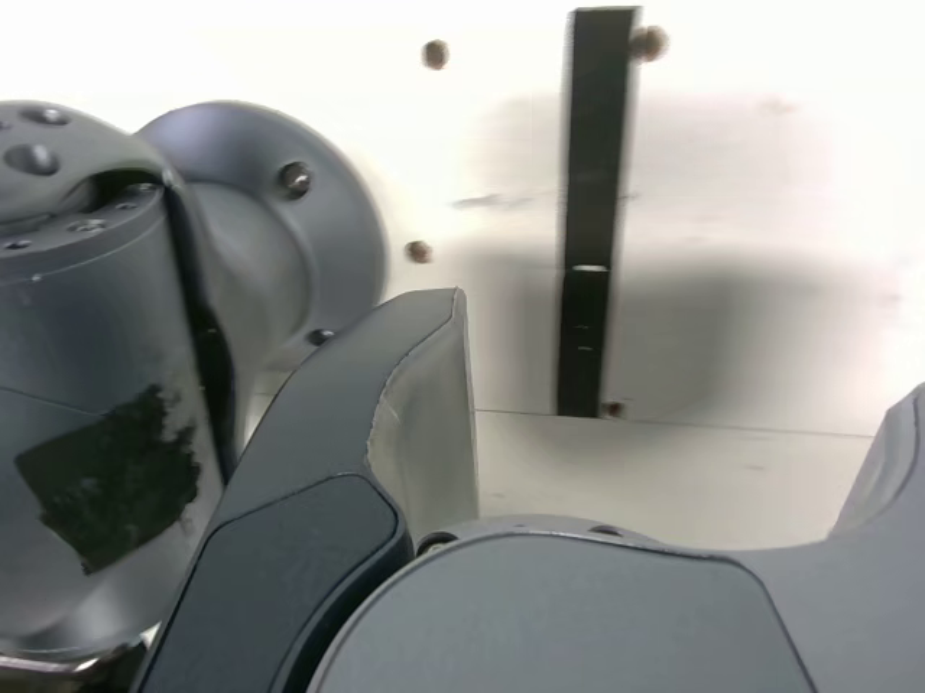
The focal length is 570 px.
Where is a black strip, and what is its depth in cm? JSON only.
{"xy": [599, 201], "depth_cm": 19.1}
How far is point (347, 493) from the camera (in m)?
0.073
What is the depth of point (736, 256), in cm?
19.3
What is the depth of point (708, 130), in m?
0.174
